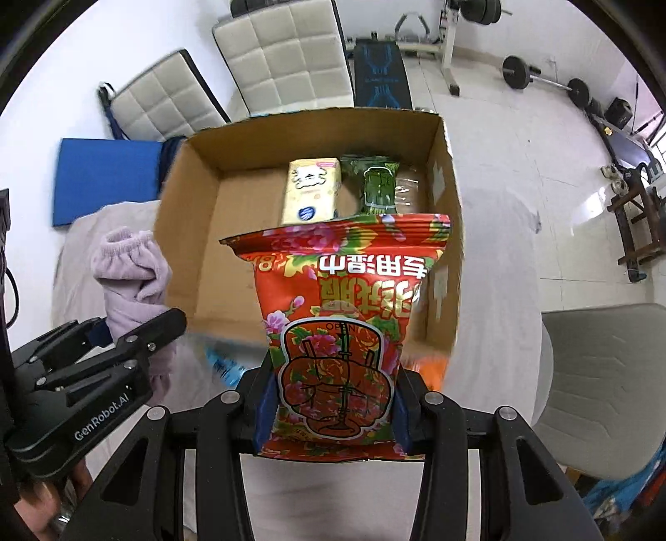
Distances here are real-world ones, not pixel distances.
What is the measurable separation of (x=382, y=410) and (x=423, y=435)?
0.083 feet

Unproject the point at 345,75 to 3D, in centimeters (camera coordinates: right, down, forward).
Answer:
(2.8, -66.6, 63.2)

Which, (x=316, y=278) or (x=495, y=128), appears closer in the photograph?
(x=316, y=278)

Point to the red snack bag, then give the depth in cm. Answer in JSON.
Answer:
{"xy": [341, 333], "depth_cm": 8.8}

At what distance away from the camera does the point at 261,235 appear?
0.283ft

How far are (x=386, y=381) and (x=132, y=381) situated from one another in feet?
0.353

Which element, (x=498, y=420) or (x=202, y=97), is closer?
(x=498, y=420)

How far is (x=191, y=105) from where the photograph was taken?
0.600 m

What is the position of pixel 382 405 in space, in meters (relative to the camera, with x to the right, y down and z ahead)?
(0.018, 0.049, 0.090)

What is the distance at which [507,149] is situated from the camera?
99.3 centimetres

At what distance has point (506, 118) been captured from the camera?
40.71 inches

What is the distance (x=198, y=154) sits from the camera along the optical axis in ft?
0.963

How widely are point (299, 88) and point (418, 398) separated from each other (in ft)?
3.058

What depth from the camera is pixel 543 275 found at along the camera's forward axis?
2.811 ft

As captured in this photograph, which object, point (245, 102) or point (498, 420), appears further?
point (245, 102)

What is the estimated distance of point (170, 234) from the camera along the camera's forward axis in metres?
0.259

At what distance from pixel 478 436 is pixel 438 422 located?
0.017 metres

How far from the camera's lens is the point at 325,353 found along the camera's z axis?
90 millimetres
